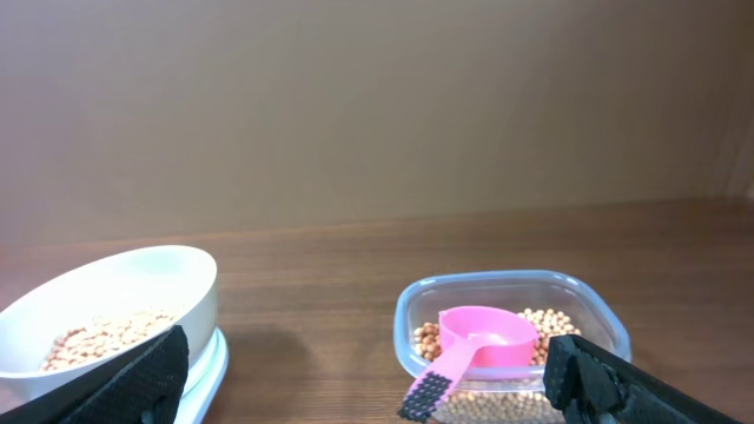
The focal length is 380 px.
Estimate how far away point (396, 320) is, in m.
0.296
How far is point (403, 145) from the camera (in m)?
0.590
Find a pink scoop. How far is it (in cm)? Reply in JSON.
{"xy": [490, 328], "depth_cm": 32.5}
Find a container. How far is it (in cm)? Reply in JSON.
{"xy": [498, 395], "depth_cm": 25.7}
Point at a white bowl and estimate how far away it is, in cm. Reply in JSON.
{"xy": [153, 277], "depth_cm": 38.4}
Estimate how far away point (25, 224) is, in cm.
67.1
